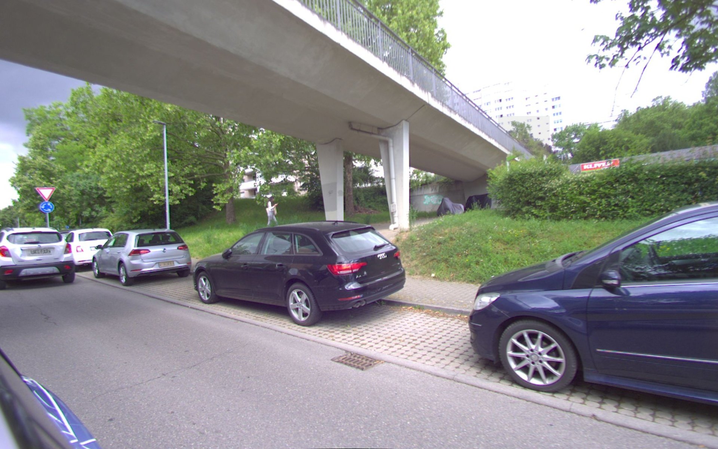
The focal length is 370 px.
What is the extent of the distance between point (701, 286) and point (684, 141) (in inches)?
3871

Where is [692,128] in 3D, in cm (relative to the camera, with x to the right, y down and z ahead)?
(7100, -1926, 7807)

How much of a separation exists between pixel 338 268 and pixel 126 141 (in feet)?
65.7

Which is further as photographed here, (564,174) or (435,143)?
(435,143)

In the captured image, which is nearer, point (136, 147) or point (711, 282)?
point (711, 282)

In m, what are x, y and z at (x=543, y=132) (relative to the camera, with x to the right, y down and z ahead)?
(4.70, -2.19, 9.25)

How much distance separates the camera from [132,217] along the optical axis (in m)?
26.4

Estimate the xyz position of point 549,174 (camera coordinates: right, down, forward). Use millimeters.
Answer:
(4771, -1146, 9101)

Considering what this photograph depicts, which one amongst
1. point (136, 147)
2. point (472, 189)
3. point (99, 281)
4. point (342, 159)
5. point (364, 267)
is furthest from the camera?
point (472, 189)

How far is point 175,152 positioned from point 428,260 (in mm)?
24353

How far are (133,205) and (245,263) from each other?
84.3 ft

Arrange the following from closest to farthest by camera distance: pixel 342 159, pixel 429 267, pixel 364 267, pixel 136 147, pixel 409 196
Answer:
pixel 364 267
pixel 429 267
pixel 409 196
pixel 342 159
pixel 136 147

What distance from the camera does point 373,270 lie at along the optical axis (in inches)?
210

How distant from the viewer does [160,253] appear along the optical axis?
10112 millimetres

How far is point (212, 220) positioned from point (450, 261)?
2491cm

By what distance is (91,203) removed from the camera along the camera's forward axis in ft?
94.3

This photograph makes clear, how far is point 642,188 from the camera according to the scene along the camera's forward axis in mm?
7710

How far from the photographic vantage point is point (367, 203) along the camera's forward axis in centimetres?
3297

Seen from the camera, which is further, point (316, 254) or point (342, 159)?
point (342, 159)

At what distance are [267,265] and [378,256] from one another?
5.94 feet

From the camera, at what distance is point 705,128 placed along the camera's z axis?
74323 mm

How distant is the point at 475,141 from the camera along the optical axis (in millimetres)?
18687

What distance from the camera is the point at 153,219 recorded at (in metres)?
28.0
